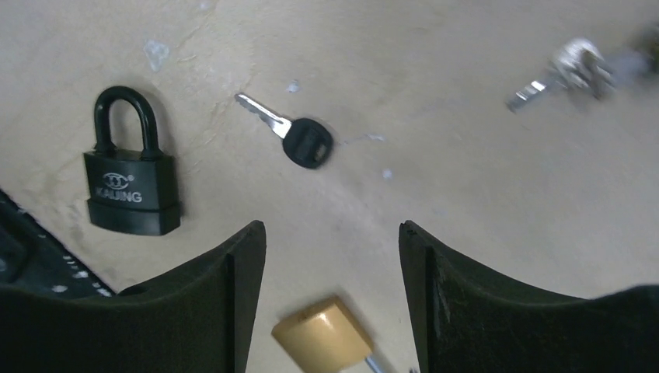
Question: If this photo were mirrored by mistake, on which side of the blade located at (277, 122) would the black KAIJING padlock appear, right or left?
Answer: right

Question: If y counts upward from the bottom of the image, does max(y of the blade, y of the black KAIJING padlock) equal the y of the blade?
Answer: yes

Question: A box must be placed so both the small key located at (308, 140) and the black KAIJING padlock are to its left in the image. Which one should it sit just beside, the small key located at (308, 140) or the black KAIJING padlock?
Answer: the small key

Question: Cropping slivers off the image's upper edge, which object is lost sooner, the small key located at (308, 140) or the black KAIJING padlock?
Answer: the small key

